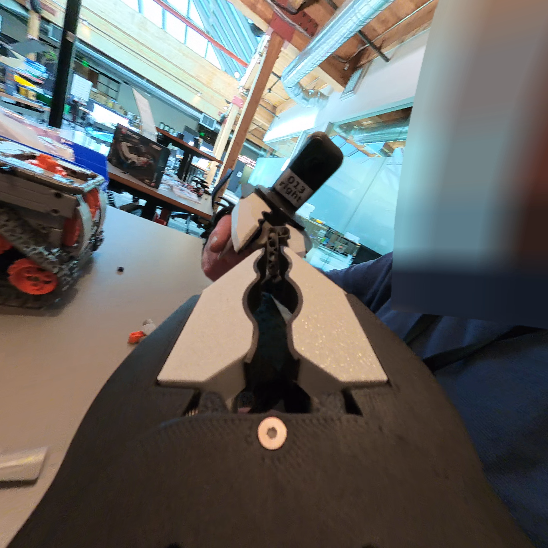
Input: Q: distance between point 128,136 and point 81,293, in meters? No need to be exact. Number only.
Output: 1.69
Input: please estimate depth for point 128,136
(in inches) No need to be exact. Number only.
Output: 58
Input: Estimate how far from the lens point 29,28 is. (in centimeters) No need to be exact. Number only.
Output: 439
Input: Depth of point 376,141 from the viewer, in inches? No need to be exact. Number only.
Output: 142
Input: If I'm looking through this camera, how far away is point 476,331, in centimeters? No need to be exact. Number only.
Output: 23
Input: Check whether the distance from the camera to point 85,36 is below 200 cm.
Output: Nope.
